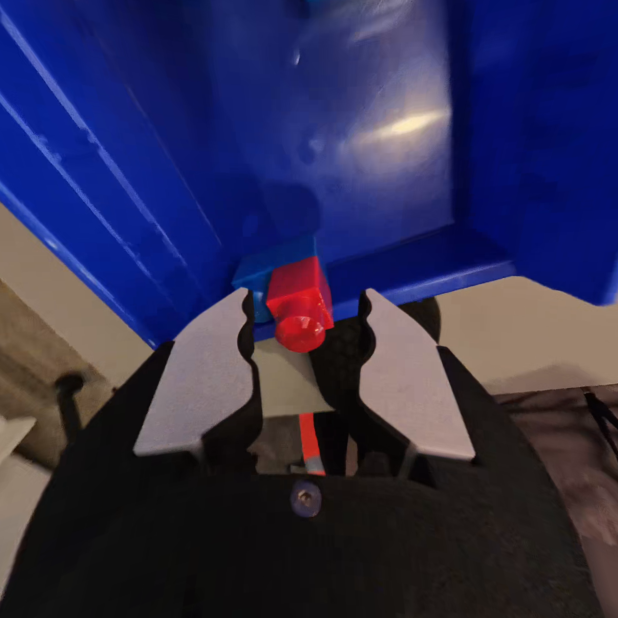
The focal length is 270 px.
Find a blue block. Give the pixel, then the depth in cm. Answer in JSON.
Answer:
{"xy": [265, 267], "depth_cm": 18.5}

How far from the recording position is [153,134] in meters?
0.17

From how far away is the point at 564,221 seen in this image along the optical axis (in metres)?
0.13

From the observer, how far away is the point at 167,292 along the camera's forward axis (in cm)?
15.2

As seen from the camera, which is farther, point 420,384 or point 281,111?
point 281,111

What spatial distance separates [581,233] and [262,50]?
0.593ft

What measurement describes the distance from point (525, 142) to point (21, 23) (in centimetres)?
22.2

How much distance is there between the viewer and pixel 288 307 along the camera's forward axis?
146 millimetres

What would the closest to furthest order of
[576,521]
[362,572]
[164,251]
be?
[362,572] < [164,251] < [576,521]

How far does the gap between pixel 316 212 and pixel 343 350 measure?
0.13 metres

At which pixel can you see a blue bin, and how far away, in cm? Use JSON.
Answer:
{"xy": [160, 123], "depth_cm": 16.4}

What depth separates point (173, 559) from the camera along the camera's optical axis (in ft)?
0.14

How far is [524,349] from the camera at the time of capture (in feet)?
0.94

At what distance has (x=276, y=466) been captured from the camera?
1.93 m

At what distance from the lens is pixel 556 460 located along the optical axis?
328 mm

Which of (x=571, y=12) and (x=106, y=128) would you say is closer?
(x=571, y=12)

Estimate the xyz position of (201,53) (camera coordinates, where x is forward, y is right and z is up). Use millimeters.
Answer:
(145, -58, 137)

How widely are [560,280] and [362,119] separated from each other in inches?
5.55

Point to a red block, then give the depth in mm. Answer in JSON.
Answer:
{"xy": [297, 296], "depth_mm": 148}

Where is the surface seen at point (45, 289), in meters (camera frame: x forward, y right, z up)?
(0.241, -0.234, 0.018)
